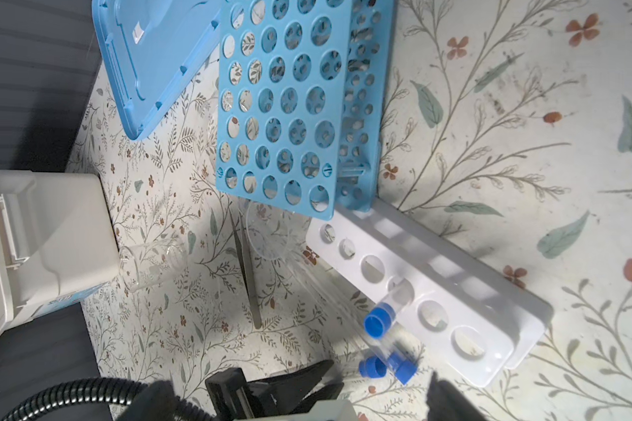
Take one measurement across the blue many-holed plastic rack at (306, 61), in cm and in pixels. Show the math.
Actual size: about 13.4 cm
Edge pixels: (221, 58), (387, 65)
Size in the image = sqrt((387 - 221)^2 + (65 - 58)^2) = 166 px
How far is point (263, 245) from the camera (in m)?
0.363
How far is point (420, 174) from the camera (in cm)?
24.2
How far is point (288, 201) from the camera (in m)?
0.245
